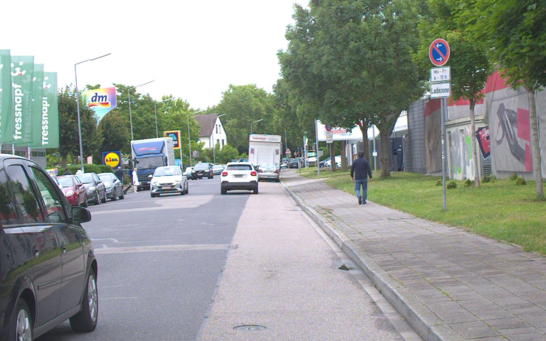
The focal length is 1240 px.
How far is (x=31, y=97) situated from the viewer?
55815 mm

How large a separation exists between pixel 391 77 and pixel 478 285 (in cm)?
4479

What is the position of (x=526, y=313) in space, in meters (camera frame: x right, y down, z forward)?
(2.20, 1.23, 10.80)

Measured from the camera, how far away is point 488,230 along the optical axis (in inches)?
814

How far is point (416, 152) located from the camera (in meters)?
76.5

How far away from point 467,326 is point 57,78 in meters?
54.5

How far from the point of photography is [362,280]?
16227 millimetres

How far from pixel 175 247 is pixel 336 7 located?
3869 centimetres

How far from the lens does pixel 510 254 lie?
16.7 m

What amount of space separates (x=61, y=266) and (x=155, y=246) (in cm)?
1481

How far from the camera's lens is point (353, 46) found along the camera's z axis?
58.2m

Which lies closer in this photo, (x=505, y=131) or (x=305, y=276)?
(x=305, y=276)

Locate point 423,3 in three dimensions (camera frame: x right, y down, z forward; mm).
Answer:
(7098, -7827, 58572)

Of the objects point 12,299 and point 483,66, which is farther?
point 483,66

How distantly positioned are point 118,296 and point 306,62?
45976 millimetres

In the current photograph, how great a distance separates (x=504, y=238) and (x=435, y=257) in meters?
2.32

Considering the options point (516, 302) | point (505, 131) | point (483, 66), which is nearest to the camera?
point (516, 302)

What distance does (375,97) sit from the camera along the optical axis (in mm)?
59736

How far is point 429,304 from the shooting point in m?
12.0

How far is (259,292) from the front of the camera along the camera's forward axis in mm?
14495

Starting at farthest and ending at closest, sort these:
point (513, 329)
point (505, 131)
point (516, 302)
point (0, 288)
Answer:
point (505, 131) → point (516, 302) → point (513, 329) → point (0, 288)

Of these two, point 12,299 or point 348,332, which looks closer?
point 12,299

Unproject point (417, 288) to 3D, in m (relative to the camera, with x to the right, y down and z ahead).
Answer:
(1.56, 1.27, 13.46)
